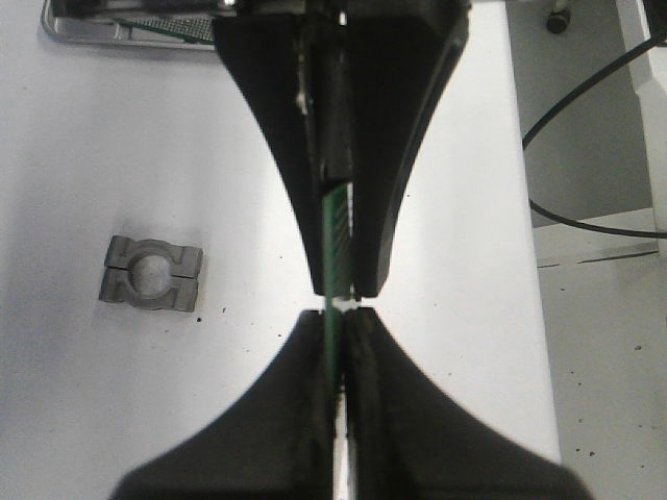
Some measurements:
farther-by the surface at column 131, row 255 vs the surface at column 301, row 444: 0.232 metres
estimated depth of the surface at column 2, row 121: 0.326 metres
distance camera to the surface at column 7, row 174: 0.317 metres
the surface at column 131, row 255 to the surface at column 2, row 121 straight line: 0.128 metres
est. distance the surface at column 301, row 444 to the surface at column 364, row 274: 0.070 metres
